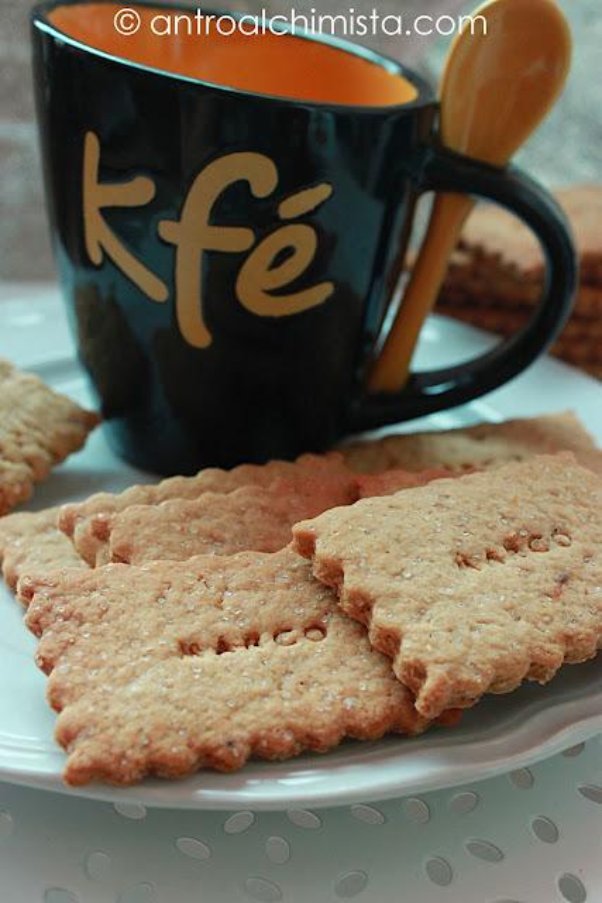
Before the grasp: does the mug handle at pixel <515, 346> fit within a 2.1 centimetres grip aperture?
No
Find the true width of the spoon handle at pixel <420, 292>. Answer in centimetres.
About 0.7 centimetres
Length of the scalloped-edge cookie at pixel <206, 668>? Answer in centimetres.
About 7.6 centimetres
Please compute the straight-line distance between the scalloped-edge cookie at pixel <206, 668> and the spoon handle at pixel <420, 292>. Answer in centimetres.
About 12.4 centimetres
